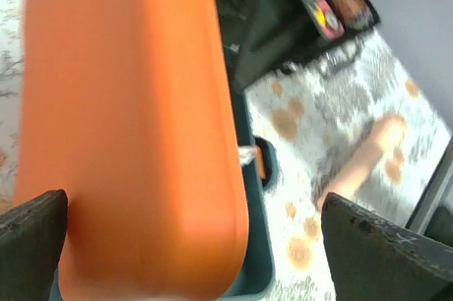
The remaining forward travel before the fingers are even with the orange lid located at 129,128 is 0.2 in.
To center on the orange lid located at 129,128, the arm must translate left.
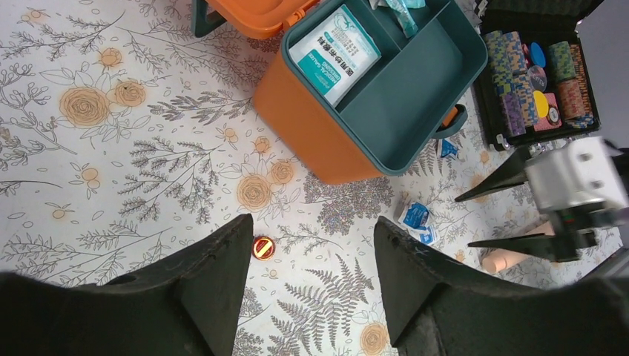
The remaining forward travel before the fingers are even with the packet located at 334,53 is 7.6 in.
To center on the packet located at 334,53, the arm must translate right.
